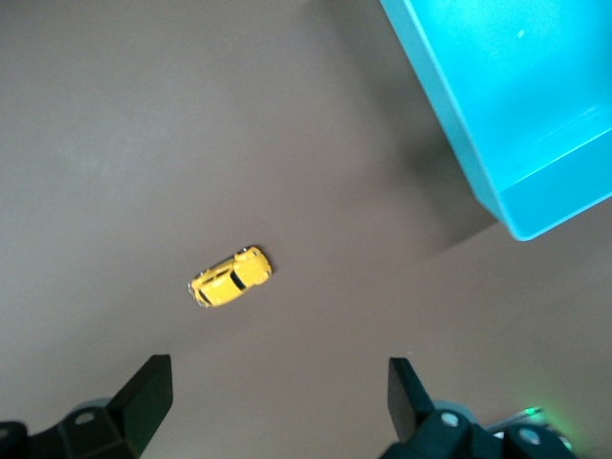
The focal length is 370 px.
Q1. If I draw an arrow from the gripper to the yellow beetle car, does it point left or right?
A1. left

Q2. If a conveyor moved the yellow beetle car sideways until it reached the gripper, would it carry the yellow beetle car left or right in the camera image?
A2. right

